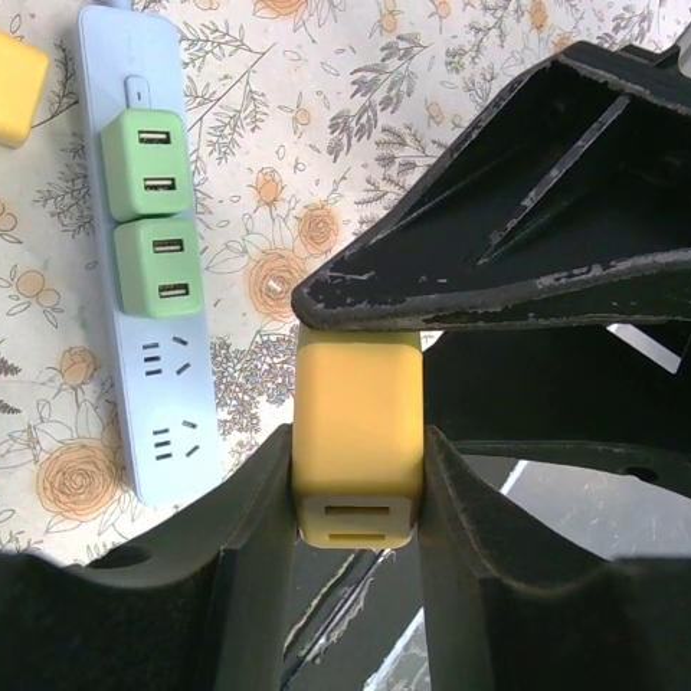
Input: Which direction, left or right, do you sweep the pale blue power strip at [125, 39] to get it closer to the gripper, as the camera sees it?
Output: Right
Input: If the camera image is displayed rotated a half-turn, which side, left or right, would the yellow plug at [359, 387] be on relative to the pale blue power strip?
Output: Left
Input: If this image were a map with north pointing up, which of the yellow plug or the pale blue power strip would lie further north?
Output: The pale blue power strip
